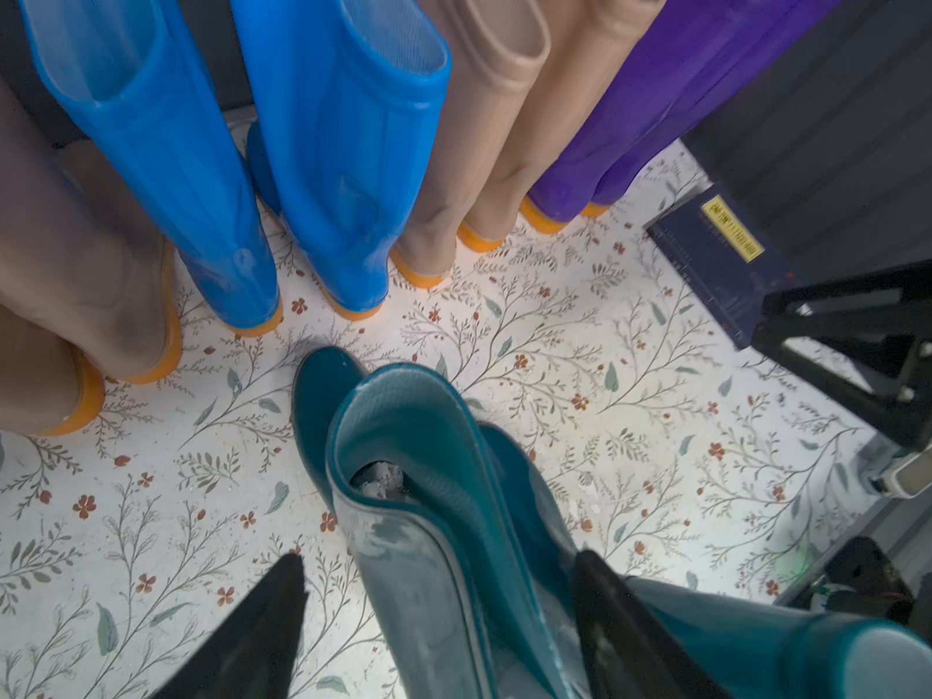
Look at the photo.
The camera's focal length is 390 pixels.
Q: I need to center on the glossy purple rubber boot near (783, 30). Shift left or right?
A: Right.
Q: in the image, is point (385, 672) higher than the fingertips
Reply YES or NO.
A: NO.
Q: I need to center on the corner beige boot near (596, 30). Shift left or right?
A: Right.
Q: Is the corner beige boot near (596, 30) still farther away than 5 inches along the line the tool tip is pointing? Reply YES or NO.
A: YES.
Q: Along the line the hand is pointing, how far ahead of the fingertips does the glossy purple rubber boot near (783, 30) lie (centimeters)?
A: 30.1 centimeters.
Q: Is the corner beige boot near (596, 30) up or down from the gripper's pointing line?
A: Up.
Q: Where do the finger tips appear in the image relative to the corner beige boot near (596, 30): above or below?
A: Below.
